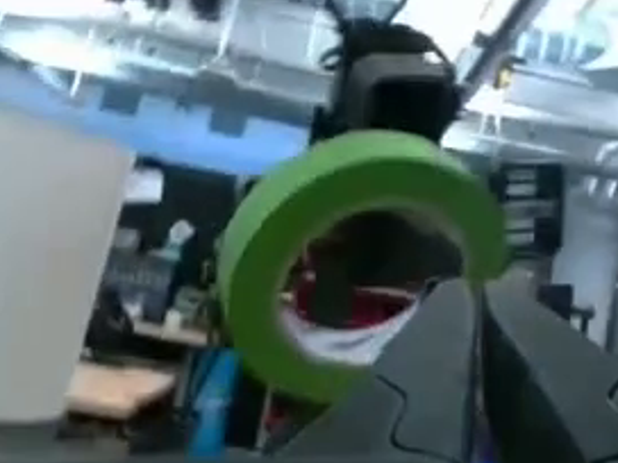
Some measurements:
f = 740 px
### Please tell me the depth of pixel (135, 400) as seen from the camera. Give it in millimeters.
2181mm from the camera.

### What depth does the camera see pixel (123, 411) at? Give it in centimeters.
It's 208.2cm away.

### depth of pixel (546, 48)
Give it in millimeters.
Roughly 3816mm from the viewpoint.

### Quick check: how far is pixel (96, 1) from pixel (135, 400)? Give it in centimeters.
My estimate is 320.0cm.

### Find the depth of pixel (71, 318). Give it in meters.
About 0.681m.

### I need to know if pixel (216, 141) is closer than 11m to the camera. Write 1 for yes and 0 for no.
1

